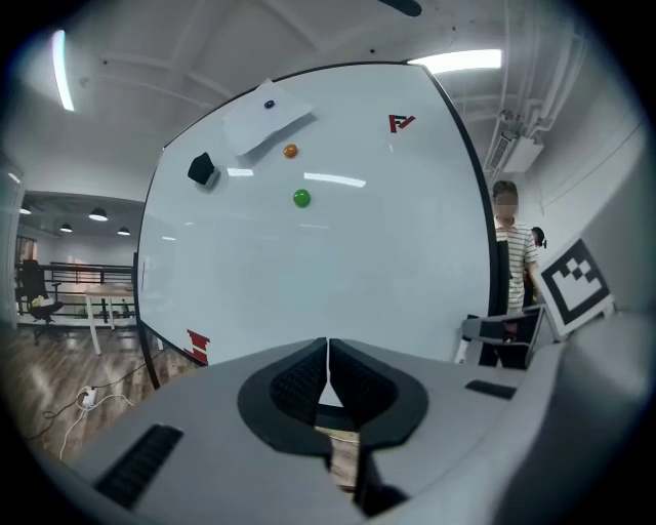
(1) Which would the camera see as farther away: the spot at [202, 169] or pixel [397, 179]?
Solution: The spot at [202, 169] is more distant.
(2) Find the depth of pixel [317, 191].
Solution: 10.5in or so.
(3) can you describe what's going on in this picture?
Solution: a gripper is facing a big whiteboard that has a sheet of paper and a few small items stuck on it. a person in a striped top stands to the right of the board, near a panel with a black and white pattern. on the left there's an office area with a desk, a chair and hanging lamps.
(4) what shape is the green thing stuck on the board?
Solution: round
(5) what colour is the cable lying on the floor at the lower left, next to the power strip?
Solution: white, with a dark one nearby
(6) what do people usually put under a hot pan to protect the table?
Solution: a trivet
